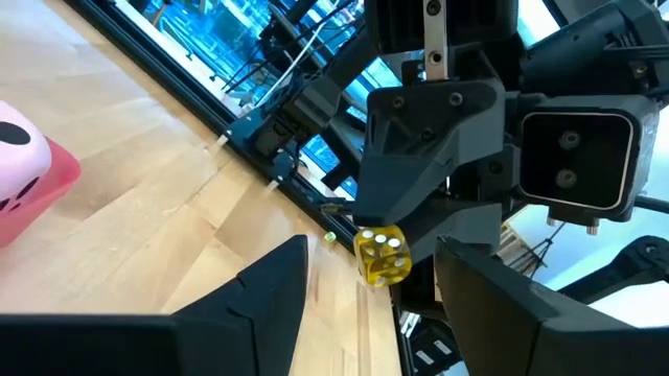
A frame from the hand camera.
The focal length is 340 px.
How far does the camera sit from the small yellow die? Report lengths in centimetres. A rough figure will do. Answer in JSON.

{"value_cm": 10}

Before the grasp: does the small yellow die fit within a 3.7 centimetres grip aperture? Answer in JSON.

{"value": true}

